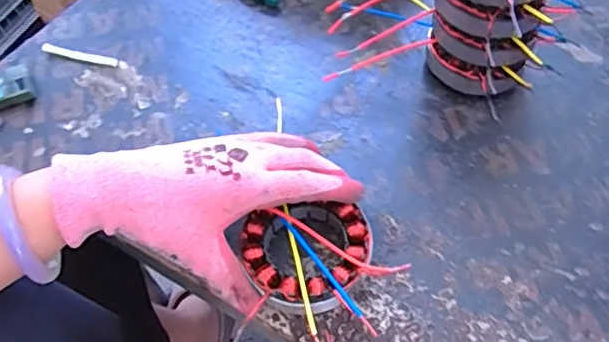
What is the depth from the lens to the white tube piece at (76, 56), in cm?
48.6
